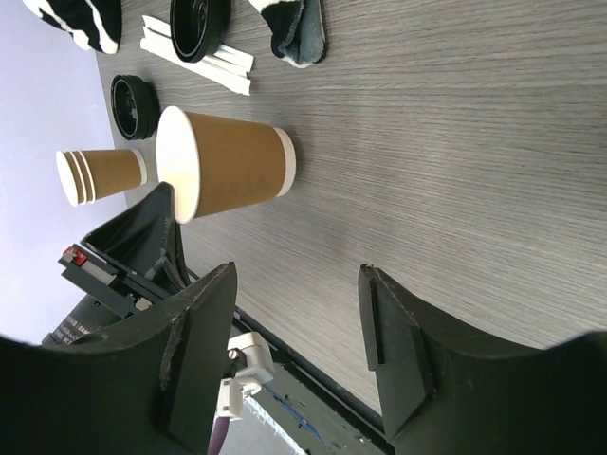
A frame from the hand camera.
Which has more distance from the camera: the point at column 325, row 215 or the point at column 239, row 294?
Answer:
the point at column 239, row 294
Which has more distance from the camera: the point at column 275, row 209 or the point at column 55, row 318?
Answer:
the point at column 55, row 318
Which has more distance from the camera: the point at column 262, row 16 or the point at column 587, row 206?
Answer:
the point at column 262, row 16
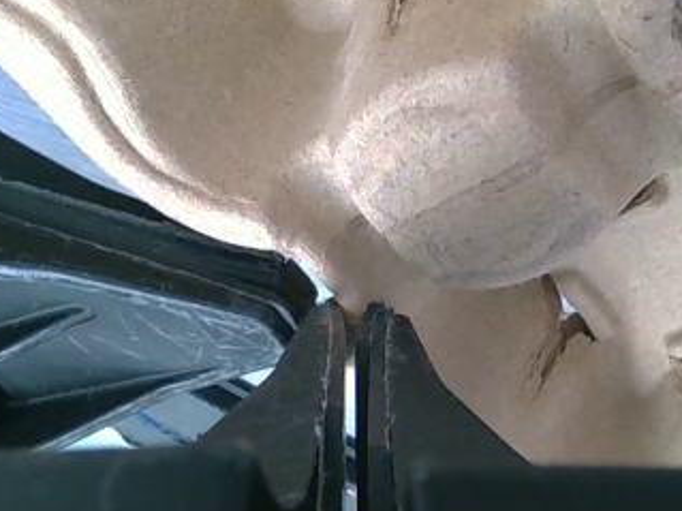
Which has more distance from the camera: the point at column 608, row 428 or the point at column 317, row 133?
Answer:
the point at column 608, row 428
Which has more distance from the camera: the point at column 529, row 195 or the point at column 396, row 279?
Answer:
the point at column 396, row 279
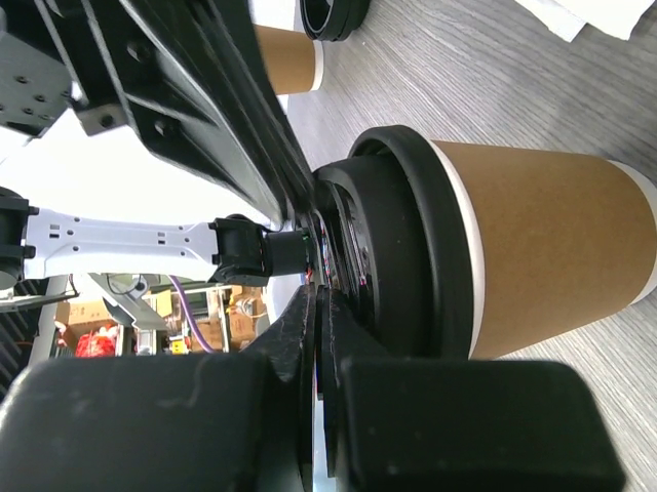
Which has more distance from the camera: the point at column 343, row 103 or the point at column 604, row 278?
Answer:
the point at column 343, row 103
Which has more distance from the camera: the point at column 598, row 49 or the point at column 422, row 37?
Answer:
the point at column 422, row 37
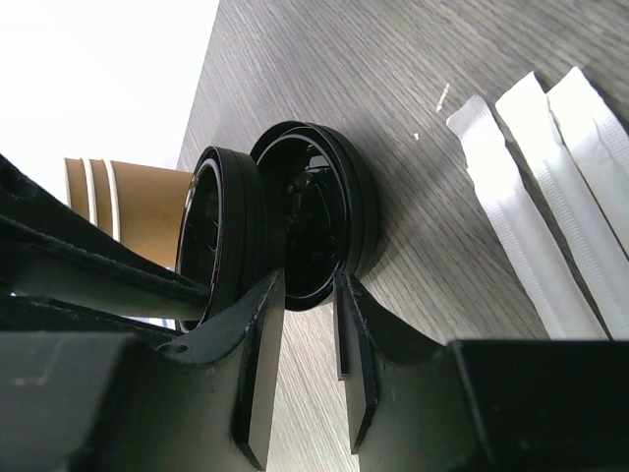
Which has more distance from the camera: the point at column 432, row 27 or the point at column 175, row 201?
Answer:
the point at column 175, row 201
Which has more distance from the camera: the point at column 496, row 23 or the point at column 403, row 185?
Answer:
the point at column 403, row 185
